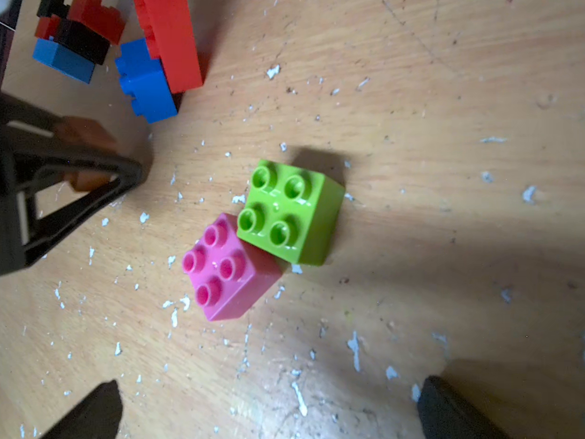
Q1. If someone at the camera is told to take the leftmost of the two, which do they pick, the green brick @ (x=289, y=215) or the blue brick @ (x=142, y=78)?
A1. the blue brick

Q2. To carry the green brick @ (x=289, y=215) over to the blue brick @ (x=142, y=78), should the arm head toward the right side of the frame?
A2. no

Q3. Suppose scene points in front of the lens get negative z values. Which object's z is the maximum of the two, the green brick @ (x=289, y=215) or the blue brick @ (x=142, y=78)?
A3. the green brick

